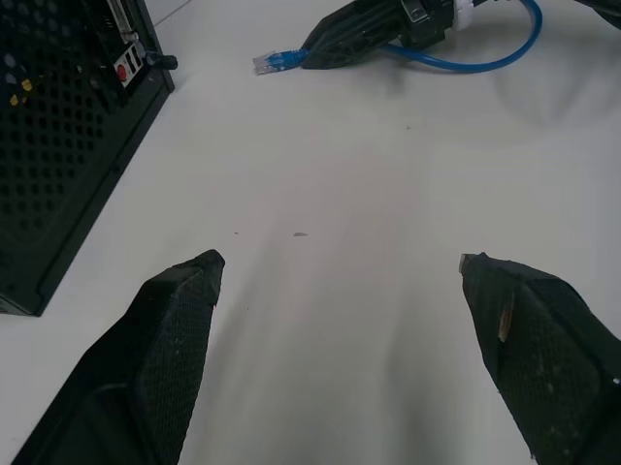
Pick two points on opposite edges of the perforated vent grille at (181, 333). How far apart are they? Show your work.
Actual span ≈ 3.5 cm
Edge pixels: (152, 436), (199, 272)
Span in the image = √((199 − 152)² + (436 − 272)²) = 171 px
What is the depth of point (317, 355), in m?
0.156
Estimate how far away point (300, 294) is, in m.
0.173
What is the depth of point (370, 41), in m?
0.256
